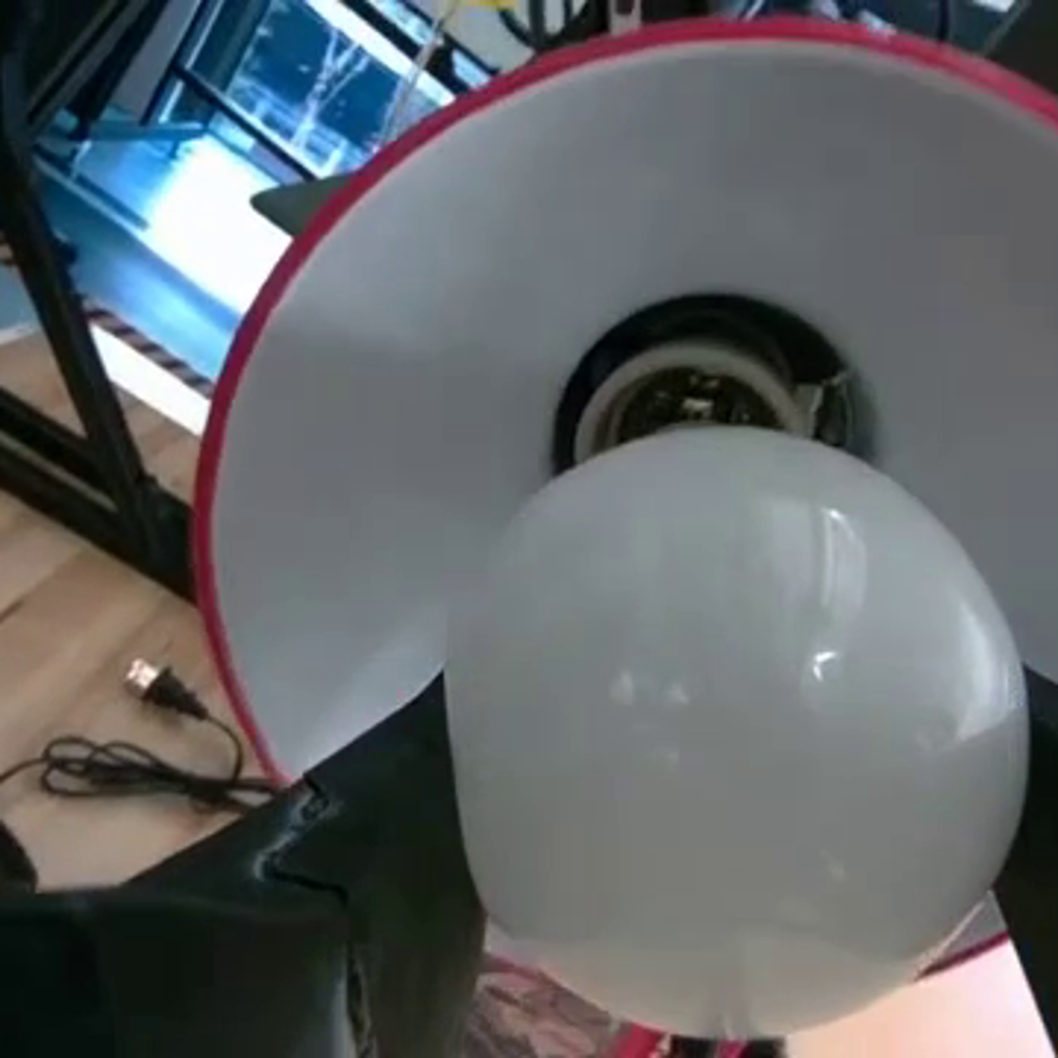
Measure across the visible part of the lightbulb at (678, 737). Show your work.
True size ≈ 5.0 cm
Edge pixels: (452, 761), (1025, 701)
Size in pixels = √((1025 − 452)² + (761 − 701)²) = 576 px
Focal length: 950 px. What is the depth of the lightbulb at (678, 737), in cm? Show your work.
Depth = focal length × true size ÷ size in pixels = 950 × 5.0 ÷ 576 = 8.2 cm
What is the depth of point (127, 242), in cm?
274.9
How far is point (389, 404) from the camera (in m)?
0.138
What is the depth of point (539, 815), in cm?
7.8
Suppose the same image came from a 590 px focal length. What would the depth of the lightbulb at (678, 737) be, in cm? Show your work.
Depth = focal length × true size ÷ size in pixels = 590 × 5.0 ÷ 576 = 5.1 cm
